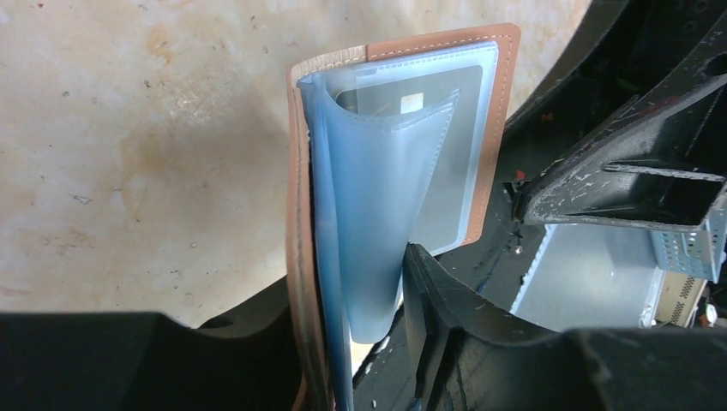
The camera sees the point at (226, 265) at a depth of 182 millimetres.
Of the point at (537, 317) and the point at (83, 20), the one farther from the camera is the point at (537, 317).
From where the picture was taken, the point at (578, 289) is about 462 millimetres away.
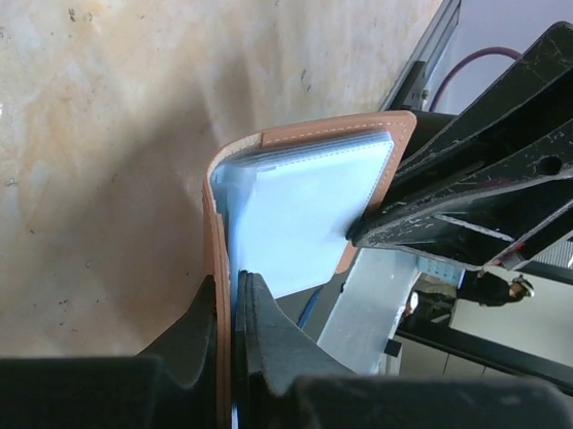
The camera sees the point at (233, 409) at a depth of 95 millimetres.
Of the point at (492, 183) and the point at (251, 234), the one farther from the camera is the point at (492, 183).
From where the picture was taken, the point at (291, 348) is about 89 millimetres away.
